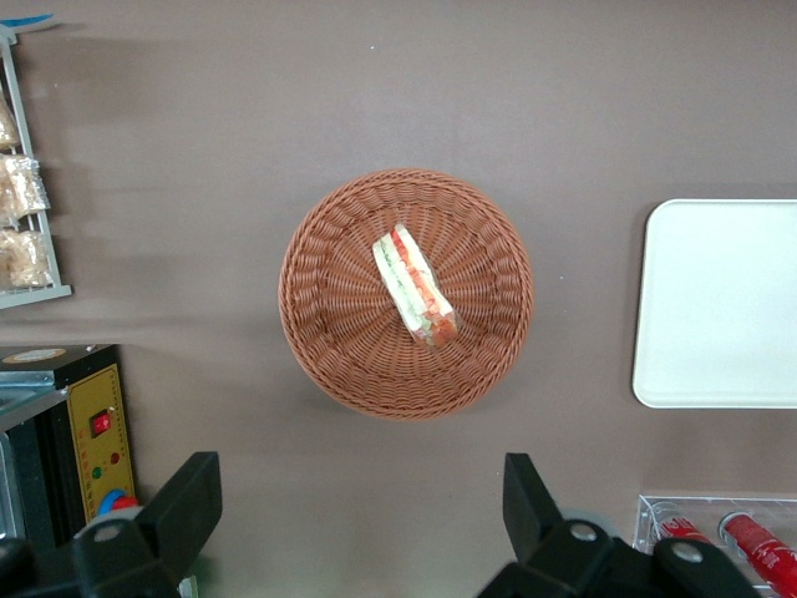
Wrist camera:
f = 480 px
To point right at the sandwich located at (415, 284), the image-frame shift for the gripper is up.
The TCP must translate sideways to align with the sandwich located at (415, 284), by 3 cm right.
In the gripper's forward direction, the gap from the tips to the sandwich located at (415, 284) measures 36 cm.
